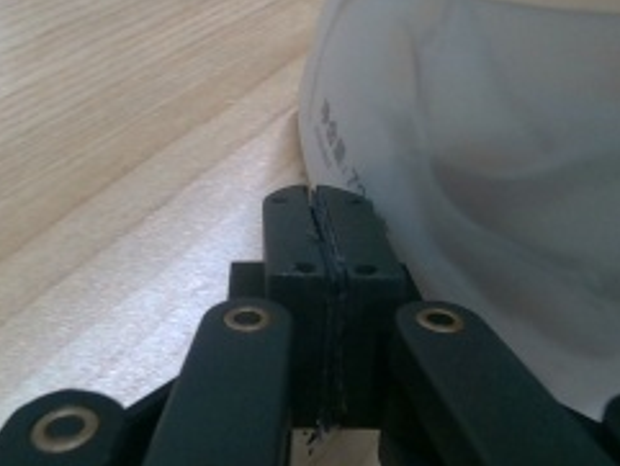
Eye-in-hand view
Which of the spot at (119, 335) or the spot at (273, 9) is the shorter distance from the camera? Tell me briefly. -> The closer one is the spot at (119, 335).
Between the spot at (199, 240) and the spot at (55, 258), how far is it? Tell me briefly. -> About 2.9 cm.
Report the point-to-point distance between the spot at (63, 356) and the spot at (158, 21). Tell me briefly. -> approx 8.8 cm
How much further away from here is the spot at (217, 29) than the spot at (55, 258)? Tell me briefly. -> 3.7 cm behind.
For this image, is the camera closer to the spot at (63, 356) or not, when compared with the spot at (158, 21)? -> Yep.
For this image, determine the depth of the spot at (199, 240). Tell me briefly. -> Approximately 11.5 cm.
